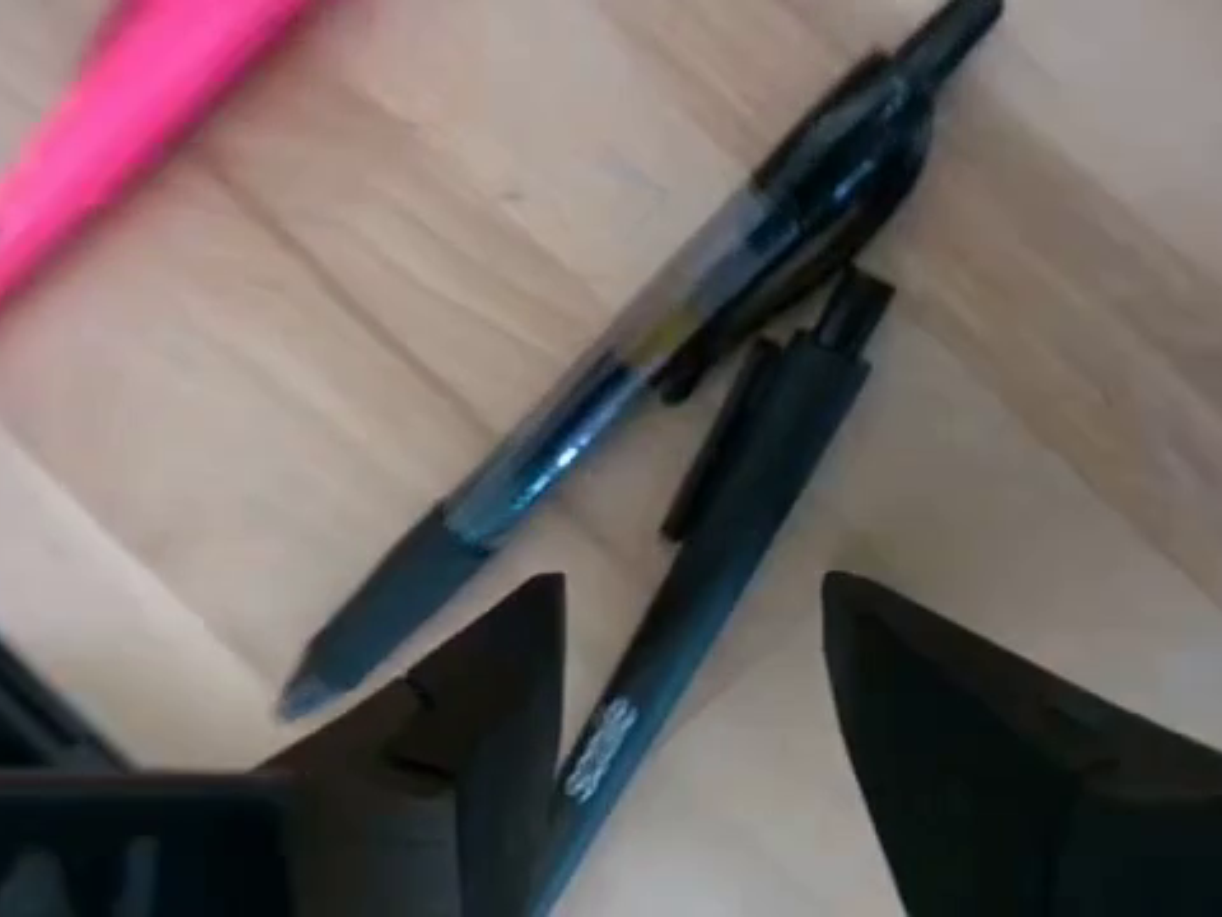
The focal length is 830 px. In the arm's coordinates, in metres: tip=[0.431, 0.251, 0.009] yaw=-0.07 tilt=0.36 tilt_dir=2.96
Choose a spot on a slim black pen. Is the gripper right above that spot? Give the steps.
Slim black pen: at (693, 599)
Where the gripper would land: (694, 602)
Gap right in the image ≈ 0.001 m
Gap up in the image ≈ 0.002 m
Image right, in the arm's axes = (cos(yaw), sin(yaw)) = (cos(-0.07), sin(-0.07)) = (0.998, -0.070)
Image up, in the arm's axes = (-sin(yaw), cos(yaw)) = (0.070, 0.998)
Move = gap right × image right + gap up × image up = 0.001 × (0.998, -0.070) + 0.002 × (0.070, 0.998) = (0.001, 0.002) m
Target = tip + move = (0.431, 0.251) + (0.001, 0.002) = (0.432, 0.253) m
Distance to move = √(0.001² + 0.002²) = 0.002 m
Lined up (within 0.02 m)? 0.002 < 0.02, so yes
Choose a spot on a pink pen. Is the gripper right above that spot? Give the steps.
Pink pen: at (77, 126)
Where the gripper would land: (694, 602)
Gap right in the image ≈ -0.088 m
Gap up in the image ≈ 0.060 m
Image right, in the arm's axes = (cos(yaw), sin(yaw)) = (cos(-0.07), sin(-0.07)) = (0.998, -0.070)
Image up, in the arm's axes = (-sin(yaw), cos(yaw)) = (0.070, 0.998)
Move = gap right × image right + gap up × image up = -0.088 × (0.998, -0.070) + 0.060 × (0.070, 0.998) = (-0.084, 0.066) m
Target = tip + move = (0.431, 0.251) + (-0.084, 0.066) = (0.347, 0.317) m
Distance to move = √((-0.084)² + 0.066²) = 0.107 m
Lined up (within 0.02 m)? 0.107 ≥ 0.02, so no
